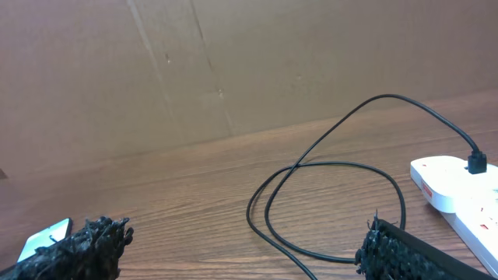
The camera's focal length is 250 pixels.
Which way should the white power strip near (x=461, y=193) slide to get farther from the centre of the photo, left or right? Right
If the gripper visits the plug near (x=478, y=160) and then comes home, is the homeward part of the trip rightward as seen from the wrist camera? No
